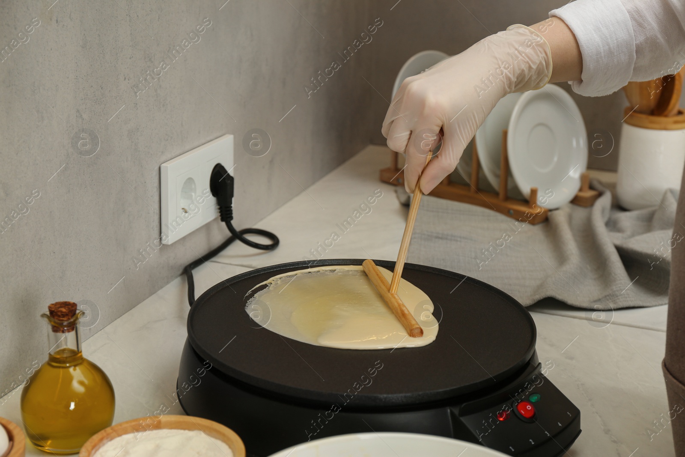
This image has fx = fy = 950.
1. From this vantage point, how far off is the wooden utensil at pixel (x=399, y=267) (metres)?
0.911 m
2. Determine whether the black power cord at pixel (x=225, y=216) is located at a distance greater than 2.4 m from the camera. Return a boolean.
false
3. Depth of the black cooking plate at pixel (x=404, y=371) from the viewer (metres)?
0.808 m
